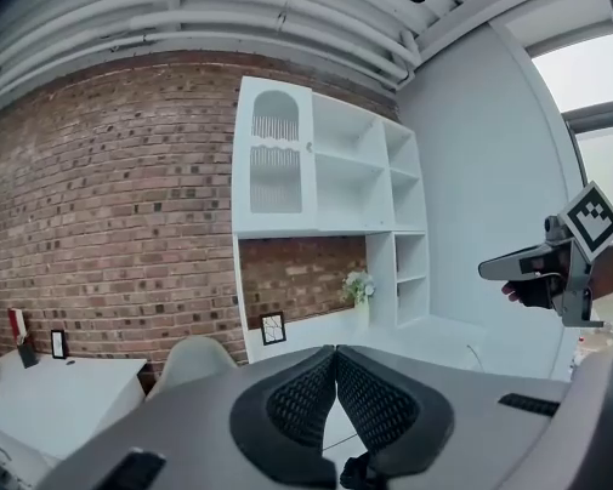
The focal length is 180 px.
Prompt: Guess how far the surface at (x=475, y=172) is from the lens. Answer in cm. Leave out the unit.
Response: 85.1

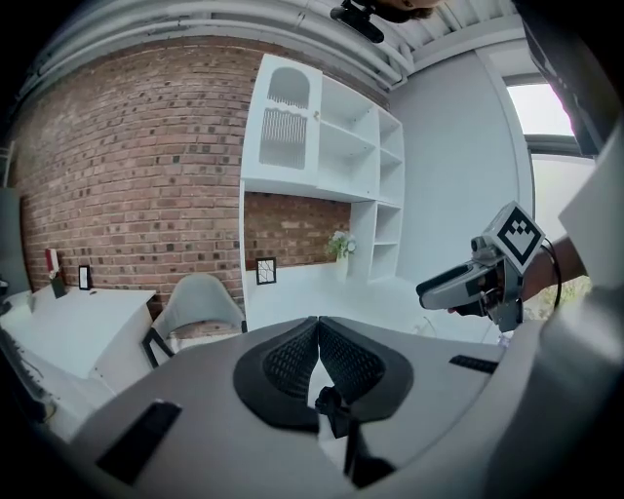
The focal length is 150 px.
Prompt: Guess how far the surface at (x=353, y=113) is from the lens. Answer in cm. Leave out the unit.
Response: 77.3

